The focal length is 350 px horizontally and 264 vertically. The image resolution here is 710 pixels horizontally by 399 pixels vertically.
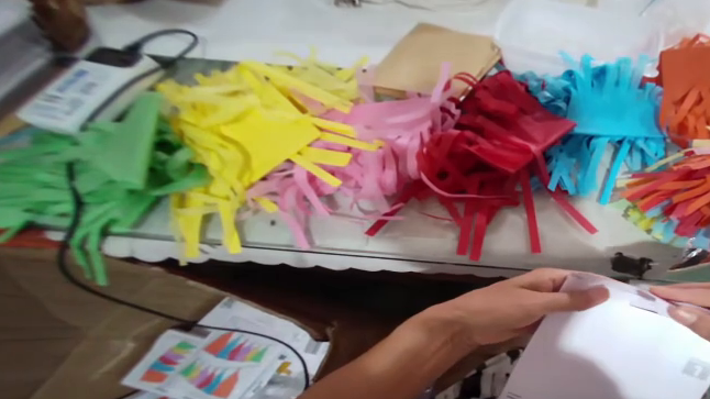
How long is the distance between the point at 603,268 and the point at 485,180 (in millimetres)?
181

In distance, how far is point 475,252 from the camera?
13.15 inches

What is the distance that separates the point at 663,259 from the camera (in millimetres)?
258

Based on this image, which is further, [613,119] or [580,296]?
[613,119]

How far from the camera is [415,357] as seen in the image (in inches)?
10.21

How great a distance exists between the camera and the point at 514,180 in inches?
13.98

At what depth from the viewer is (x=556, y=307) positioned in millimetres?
212

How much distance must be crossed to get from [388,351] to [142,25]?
0.616 metres

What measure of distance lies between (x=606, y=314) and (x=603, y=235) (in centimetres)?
12.5

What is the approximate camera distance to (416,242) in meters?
0.375

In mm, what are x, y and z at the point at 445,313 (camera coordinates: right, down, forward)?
(59, 114, 256)

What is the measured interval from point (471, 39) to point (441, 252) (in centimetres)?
39.7

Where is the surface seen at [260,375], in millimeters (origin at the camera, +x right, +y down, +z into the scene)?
(-210, 514, 859)

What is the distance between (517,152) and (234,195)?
29.9cm

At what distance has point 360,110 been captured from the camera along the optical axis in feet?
1.531

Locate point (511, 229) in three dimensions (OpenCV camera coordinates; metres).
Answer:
(0.150, 0.034, 0.341)

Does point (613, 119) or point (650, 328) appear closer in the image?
point (650, 328)

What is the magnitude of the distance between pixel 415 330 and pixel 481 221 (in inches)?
6.12

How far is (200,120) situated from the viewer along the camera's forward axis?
1.577ft

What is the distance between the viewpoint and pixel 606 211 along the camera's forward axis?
0.309 metres
